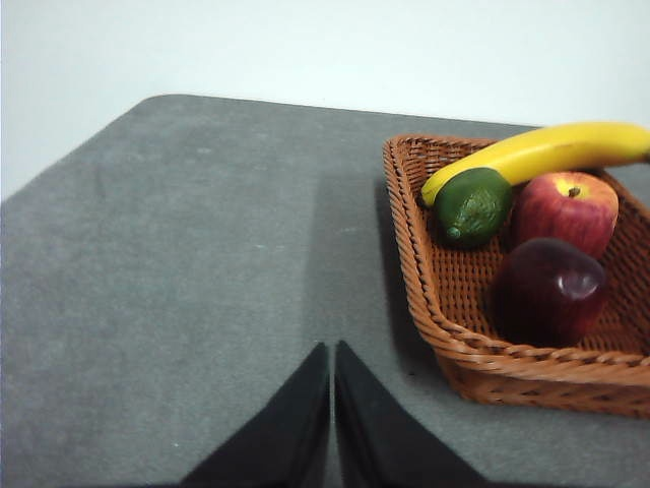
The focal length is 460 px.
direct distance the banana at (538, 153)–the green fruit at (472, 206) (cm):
10.4
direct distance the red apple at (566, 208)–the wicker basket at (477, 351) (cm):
15.9
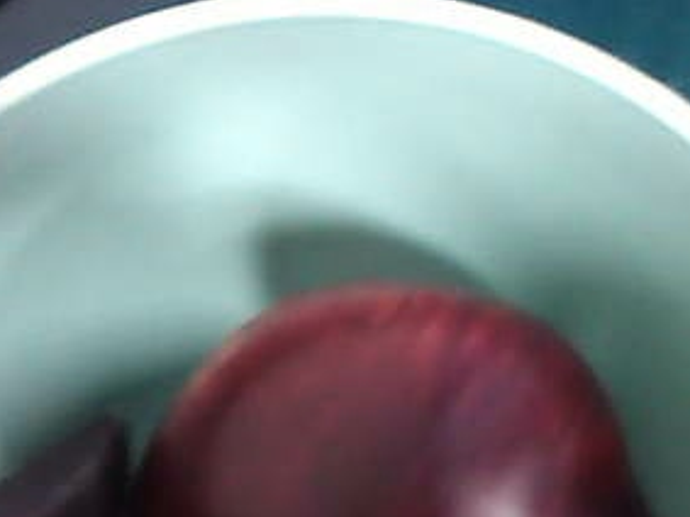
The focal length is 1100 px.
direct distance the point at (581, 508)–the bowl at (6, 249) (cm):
7.3
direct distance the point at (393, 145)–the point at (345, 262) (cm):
2.5
